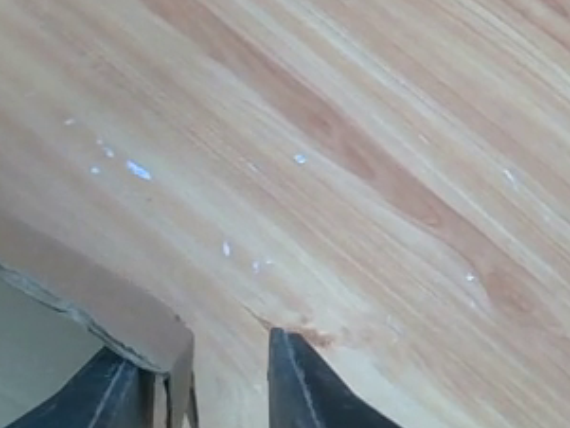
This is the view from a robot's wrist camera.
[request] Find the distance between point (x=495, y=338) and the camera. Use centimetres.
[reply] 27.3 centimetres
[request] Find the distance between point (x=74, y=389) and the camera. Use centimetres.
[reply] 10.9 centimetres
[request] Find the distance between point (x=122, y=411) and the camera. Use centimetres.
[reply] 10.1 centimetres
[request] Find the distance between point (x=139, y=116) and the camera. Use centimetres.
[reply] 26.4 centimetres
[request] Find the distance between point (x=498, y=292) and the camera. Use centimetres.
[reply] 27.8 centimetres
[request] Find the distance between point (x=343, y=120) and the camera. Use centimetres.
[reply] 28.1 centimetres
